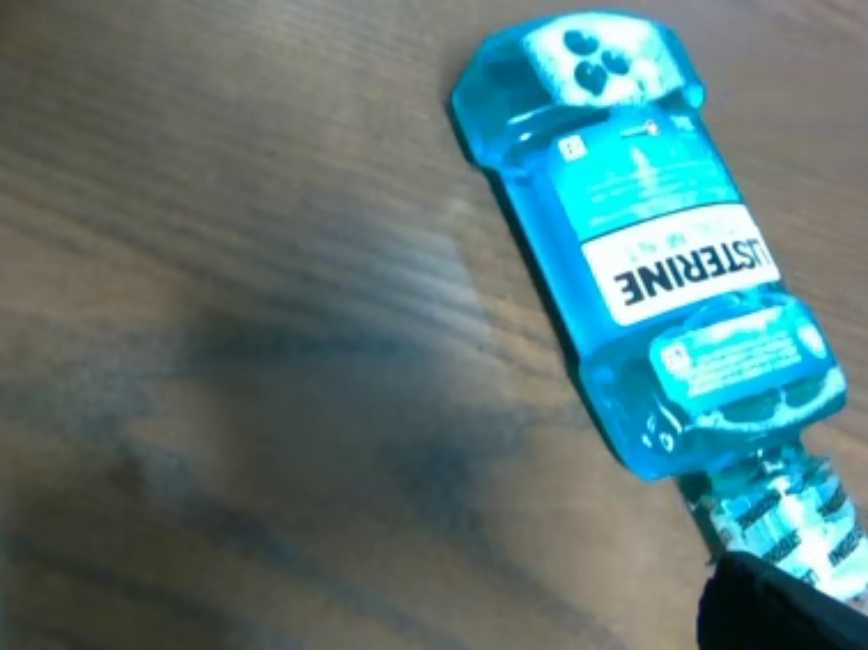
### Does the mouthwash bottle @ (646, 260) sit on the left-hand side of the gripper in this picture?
No

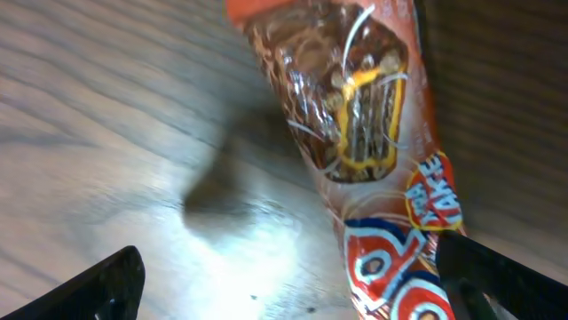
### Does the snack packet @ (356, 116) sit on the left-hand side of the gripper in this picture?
No

